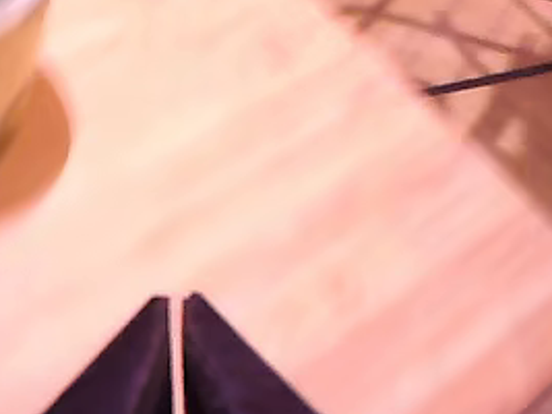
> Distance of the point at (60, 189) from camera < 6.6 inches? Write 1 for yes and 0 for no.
0
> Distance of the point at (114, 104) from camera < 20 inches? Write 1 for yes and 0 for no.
1
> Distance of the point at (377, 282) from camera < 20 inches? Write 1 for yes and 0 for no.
1
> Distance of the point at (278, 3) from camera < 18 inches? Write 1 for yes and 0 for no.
1
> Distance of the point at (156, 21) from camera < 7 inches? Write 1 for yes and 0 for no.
0
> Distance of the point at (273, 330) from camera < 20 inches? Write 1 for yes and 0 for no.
1
